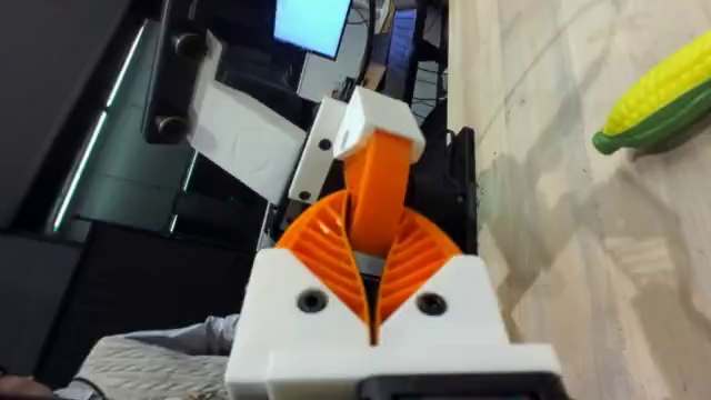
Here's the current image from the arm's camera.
<question>Estimate the camera's range to the yellow corn vegetable @ 667,95. In centimetres, please. Tell me briefly.</question>
<answer>Maybe 20 cm.</answer>
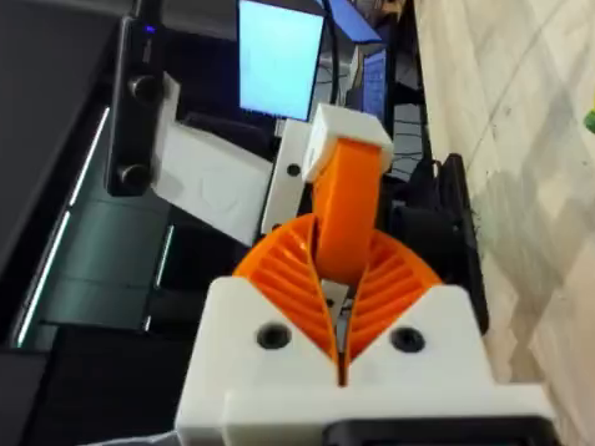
<question>Estimate the camera's range to pixel 72,158. In centimetres, please. Tell me briefly.</question>
<answer>Maybe 272 cm.</answer>
